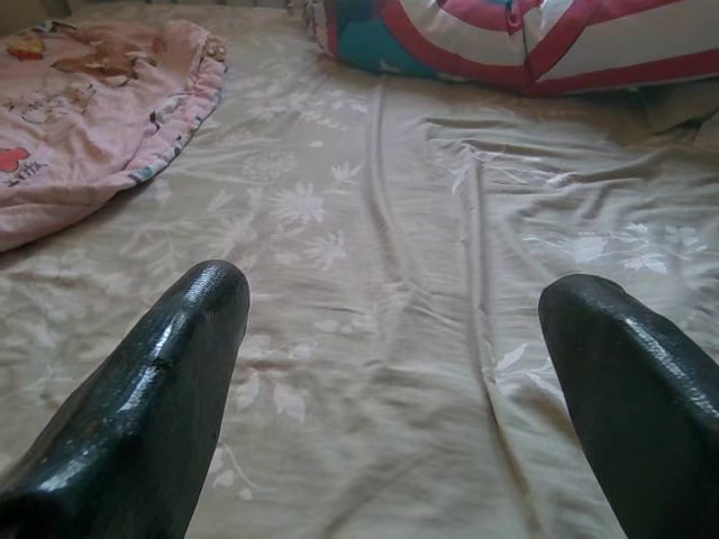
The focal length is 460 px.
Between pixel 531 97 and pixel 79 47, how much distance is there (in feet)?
3.256

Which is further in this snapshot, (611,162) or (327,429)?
(611,162)

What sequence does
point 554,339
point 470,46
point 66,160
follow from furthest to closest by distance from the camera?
point 470,46
point 66,160
point 554,339

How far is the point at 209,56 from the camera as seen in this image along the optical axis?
910 mm

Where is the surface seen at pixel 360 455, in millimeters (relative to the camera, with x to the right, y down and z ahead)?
(0, 155, 372)

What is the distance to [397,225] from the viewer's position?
59.9 centimetres

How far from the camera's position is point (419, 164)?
0.705 m

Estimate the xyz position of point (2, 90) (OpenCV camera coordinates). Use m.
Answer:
(-0.670, -0.334, 0.847)

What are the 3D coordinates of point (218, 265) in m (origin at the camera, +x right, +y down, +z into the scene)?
(-0.030, 0.000, 0.096)

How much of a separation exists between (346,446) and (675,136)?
2.427ft

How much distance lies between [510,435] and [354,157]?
48.9 cm

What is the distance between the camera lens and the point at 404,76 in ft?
3.051

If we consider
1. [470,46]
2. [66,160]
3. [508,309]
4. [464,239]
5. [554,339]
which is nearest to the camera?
[554,339]

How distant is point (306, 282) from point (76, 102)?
632mm

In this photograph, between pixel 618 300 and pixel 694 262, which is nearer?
pixel 618 300

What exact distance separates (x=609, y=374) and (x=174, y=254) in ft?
1.830

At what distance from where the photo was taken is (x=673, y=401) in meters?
0.061

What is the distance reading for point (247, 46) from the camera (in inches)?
42.42

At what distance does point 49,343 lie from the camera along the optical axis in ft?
1.517

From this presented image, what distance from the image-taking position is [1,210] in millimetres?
555

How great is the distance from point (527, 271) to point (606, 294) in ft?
1.558

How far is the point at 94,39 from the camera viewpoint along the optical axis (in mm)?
1041

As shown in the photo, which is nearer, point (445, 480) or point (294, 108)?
point (445, 480)
